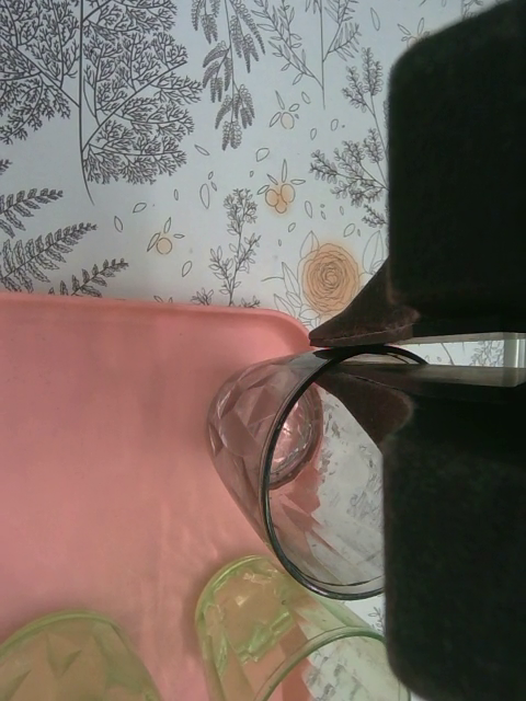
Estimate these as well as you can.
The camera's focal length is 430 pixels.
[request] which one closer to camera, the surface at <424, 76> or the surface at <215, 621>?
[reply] Looks like the surface at <424, 76>.
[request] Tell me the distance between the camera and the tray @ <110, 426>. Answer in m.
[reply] 0.188 metres, roughly.
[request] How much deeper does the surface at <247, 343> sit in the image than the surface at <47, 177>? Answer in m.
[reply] 0.038 metres more distance.
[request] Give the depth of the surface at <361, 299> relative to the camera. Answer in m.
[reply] Around 0.095 metres.
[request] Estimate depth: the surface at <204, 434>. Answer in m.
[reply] Somewhere near 0.207 metres.
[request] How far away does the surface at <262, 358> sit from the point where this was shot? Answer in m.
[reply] Close to 0.217 metres.
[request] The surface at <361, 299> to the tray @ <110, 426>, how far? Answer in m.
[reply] roughly 0.135 metres
